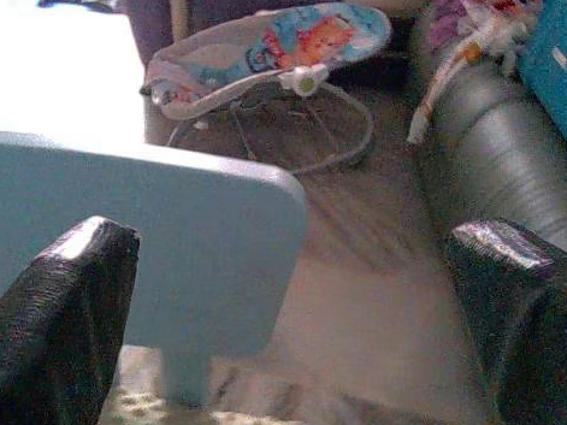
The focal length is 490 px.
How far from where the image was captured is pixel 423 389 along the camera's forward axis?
2.977ft

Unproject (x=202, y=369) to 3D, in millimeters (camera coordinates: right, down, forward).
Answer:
(-76, 148, 461)

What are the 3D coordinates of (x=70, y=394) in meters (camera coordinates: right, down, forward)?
(-0.030, 0.026, 0.069)

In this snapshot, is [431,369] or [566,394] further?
[431,369]

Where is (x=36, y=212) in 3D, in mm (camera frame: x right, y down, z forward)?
(-193, 0, 372)

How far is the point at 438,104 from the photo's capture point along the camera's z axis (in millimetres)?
1051

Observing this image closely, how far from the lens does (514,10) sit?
1003mm

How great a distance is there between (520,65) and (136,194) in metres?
0.819

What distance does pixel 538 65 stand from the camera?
0.855 m

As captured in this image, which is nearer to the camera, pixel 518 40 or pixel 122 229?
pixel 122 229

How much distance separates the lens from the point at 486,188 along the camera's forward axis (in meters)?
0.817

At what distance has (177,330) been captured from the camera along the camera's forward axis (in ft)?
1.415

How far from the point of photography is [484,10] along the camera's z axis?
1048 millimetres

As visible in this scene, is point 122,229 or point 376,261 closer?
point 122,229

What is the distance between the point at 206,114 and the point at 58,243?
3.712 ft

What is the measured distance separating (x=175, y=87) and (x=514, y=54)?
0.771 metres

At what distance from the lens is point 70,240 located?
0.081 metres

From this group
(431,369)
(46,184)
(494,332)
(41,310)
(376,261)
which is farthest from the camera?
(376,261)

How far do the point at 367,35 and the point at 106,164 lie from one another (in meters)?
1.056

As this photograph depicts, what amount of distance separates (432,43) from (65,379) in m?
1.208

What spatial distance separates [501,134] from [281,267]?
0.617 meters

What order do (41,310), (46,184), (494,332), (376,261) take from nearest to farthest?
1. (41,310)
2. (494,332)
3. (46,184)
4. (376,261)

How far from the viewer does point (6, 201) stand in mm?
369
